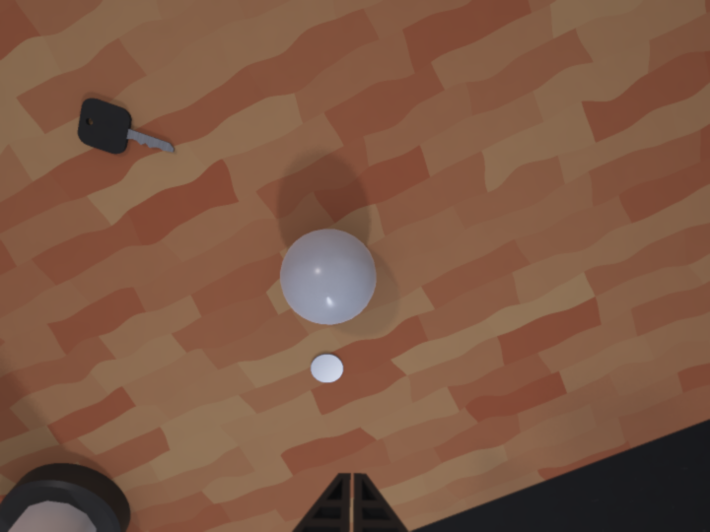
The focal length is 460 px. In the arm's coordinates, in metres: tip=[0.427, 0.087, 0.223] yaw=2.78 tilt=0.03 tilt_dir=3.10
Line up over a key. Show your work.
Key: at (111, 128)
Going straight down, the gripper lands at: (348, 314)
Gap right in the picture ≈ -0.139 m
Gap up in the picture ≈ 0.095 m
Picture right, in the arm's axes = (cos(yaw), sin(yaw)) = (cos(2.78), sin(2.78)) = (-0.935, 0.354)
Picture up, in the arm's axes = (-sin(yaw), cos(yaw)) = (-0.354, -0.935)
Move = gap right × picture right + gap up × picture up = -0.139 × (-0.935, 0.354) + 0.095 × (-0.354, -0.935) = (0.096, -0.138) m
New position = tip + move = (0.427, 0.087) + (0.096, -0.138) = (0.523, -0.051) m
Length of the move = √(0.096² + (-0.138)²) = 0.168 m
Lined up before the move (within 0.02 m)? 0.168 ≥ 0.02, so no
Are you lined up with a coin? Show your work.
Coin: at (326, 367)
Going straight down, the gripper lands at: (348, 314)
Gap right in the picture ≈ -0.014 m
Gap up in the picture ≈ -0.064 m
Picture right, in the arm's axes = (cos(yaw), sin(yaw)) = (cos(2.78), sin(2.78)) = (-0.935, 0.354)
Picture up, in the arm's axes = (-sin(yaw), cos(yaw)) = (-0.354, -0.935)
Move = gap right × picture right + gap up × picture up = -0.014 × (-0.935, 0.354) + (-0.064) × (-0.354, -0.935) = (0.036, 0.055) m
New position = tip + move = (0.427, 0.087) + (0.036, 0.055) = (0.463, 0.142) m
Length of the move = √(0.036² + 0.055²) = 0.066 m
Lined up (within 0.02 m)? 0.066 ≥ 0.02, so no
